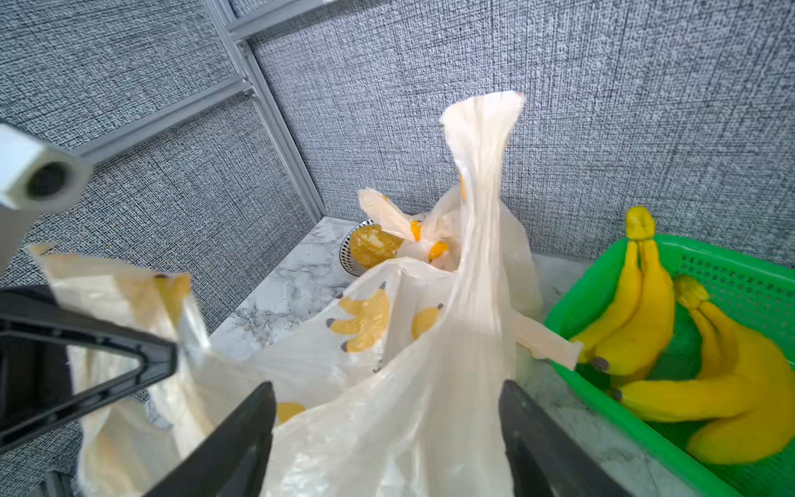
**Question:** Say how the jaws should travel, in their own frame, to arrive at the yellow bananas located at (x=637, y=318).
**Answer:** Go 0.315 m right, 0.151 m down and 0.215 m forward.

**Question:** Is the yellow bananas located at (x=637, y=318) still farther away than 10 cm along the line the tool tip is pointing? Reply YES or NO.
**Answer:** YES.

